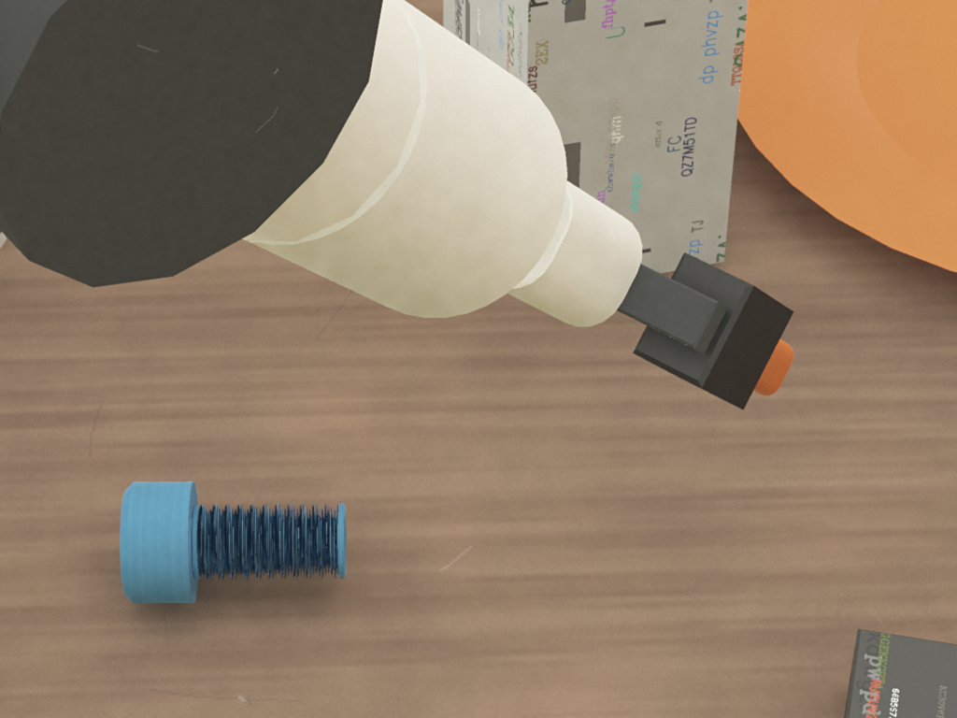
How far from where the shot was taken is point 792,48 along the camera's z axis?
2.800 feet

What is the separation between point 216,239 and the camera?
0.42 meters

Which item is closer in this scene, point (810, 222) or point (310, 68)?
point (310, 68)

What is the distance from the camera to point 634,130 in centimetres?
75.9

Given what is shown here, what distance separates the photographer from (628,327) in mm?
791

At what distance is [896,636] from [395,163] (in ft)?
0.88

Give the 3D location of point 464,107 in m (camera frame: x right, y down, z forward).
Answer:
(-0.002, -0.043, 0.484)

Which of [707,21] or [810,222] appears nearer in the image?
[707,21]

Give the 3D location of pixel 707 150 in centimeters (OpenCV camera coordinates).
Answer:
(6.3, -5.7, 77.2)

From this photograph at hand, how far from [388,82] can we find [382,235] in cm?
3.4

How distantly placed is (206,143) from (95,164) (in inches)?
0.76

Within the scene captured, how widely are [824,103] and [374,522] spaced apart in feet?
0.66

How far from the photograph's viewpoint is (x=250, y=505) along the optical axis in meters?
0.72

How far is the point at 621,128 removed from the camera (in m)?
0.76

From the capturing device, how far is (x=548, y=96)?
74.2 cm

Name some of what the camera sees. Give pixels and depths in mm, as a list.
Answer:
- bolt (217, 541): 711 mm

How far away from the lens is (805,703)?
70.4 cm

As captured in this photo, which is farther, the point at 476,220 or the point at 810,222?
the point at 810,222
